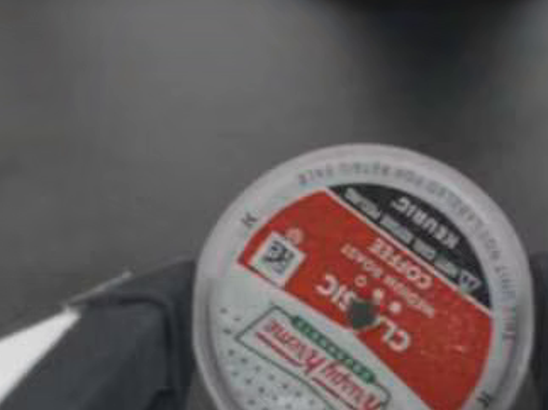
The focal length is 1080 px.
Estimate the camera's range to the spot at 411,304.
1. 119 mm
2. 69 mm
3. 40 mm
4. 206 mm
1
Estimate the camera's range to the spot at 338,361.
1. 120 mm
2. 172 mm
1
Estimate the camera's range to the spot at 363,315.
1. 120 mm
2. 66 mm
1
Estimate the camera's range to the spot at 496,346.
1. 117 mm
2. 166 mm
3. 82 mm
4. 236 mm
1
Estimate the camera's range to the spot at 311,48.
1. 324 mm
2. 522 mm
2
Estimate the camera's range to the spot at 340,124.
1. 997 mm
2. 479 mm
2
